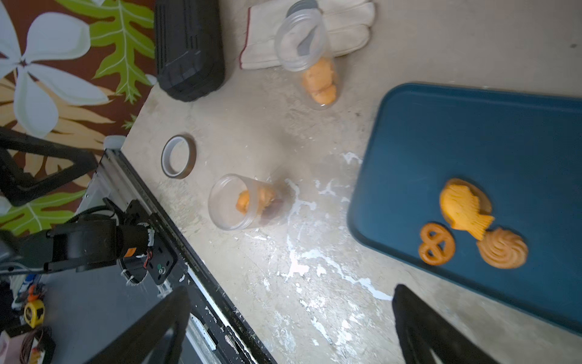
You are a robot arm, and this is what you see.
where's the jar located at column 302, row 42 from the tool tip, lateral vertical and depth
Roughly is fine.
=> 12 mm right, 117 mm up, 223 mm forward.
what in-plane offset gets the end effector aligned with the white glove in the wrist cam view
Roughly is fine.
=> 93 mm right, 164 mm up.
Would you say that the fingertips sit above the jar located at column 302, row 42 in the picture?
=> No.
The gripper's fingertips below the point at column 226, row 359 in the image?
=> No.
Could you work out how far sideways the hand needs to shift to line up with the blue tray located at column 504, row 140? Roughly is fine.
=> 255 mm right.
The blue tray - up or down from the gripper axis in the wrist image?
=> Up.
